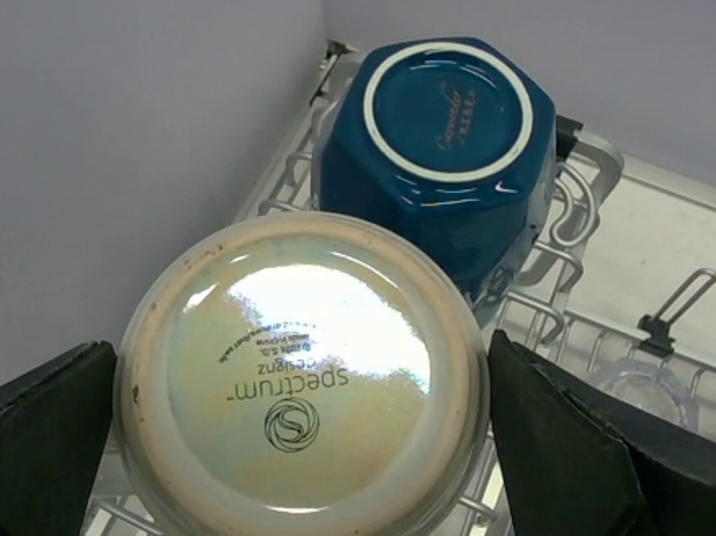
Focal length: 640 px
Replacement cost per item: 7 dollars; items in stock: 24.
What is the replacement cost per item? 7 dollars
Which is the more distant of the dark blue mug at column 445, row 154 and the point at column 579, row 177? point at column 579, row 177
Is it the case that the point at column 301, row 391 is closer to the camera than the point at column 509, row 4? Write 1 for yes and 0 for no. 1
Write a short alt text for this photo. A gripper's dark fingers sit either side of an upturned, shiny piece of crockery in a wire dish rack.
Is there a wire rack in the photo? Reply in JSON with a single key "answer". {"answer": "yes"}
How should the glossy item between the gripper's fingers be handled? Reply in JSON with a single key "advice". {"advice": "Grip it firmly but gently by its sides, as the smooth glaze may be slippery, and lift it clear without knocking its neighbour."}
